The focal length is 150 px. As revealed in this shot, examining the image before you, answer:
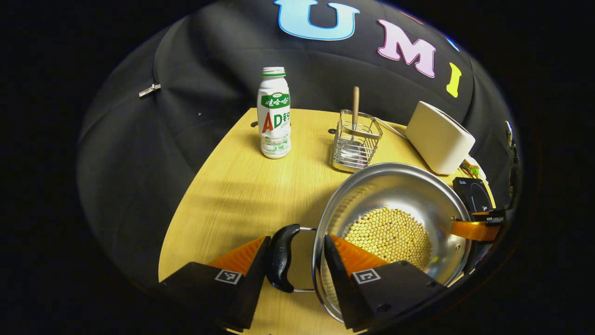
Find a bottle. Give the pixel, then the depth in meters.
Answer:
[274,113], 0.213 meters

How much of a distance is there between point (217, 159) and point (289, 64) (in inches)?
17.93

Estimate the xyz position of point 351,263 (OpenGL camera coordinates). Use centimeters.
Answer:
(3.6, -7.4, -8.2)

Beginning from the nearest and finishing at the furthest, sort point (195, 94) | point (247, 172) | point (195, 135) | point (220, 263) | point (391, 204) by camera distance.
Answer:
point (220, 263) → point (391, 204) → point (247, 172) → point (195, 94) → point (195, 135)

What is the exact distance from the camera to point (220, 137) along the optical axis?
0.579 m

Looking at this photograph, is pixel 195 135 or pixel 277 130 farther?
pixel 195 135

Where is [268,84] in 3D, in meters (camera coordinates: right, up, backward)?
(-0.048, 0.144, -0.186)

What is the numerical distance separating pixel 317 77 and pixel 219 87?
14.78 inches

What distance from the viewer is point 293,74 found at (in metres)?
0.450

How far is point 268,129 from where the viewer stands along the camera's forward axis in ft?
0.764

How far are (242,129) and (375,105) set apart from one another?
22.19 inches

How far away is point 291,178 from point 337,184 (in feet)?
0.264

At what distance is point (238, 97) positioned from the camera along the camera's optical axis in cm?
46.6

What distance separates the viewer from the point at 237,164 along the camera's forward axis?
264 mm

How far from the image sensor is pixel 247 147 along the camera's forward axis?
0.305 meters

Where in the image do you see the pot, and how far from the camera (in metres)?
(394, 209), 0.198 metres

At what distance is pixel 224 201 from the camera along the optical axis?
7.95 inches

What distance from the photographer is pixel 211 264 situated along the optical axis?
0.072 metres

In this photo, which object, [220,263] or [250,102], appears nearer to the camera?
[220,263]

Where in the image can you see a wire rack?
[355, 144]
